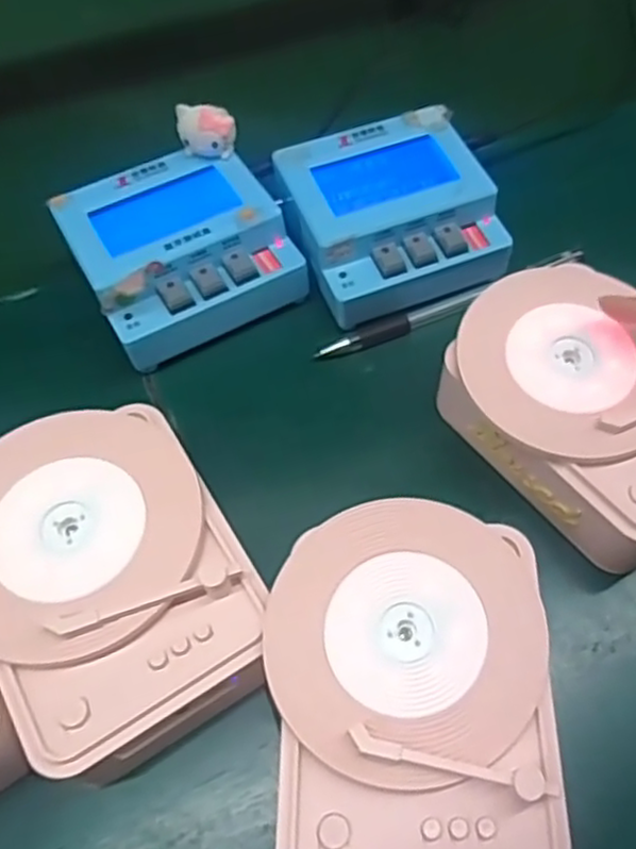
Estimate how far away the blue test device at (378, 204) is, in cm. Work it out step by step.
Opposite edges: (294, 241), (490, 176)
True size: about 11.3 cm
Size in pixels = sqrt((490 - 294)^2 + (241 - 176)^2) = 206 px
Focal length: about 720 px
Depth = focal length * true size / size in pixels = 720 * 11.3 / 206 = 39.5 cm
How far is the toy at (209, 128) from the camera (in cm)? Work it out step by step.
Opposite edges: (177, 130), (236, 130)
True size: about 3.2 cm
Size in pixels = 236 - 177 = 59 px
Depth = focal length * true size / size in pixels = 720 * 3.2 / 59 = 39.1 cm
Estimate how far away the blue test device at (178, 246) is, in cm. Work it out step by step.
Opposite edges: (91, 288), (276, 202)
True size: about 10.8 cm
Size in pixels = sqrt((276 - 91)^2 + (288 - 202)^2) = 204 px
Depth = focal length * true size / size in pixels = 720 * 10.8 / 204 = 38.1 cm
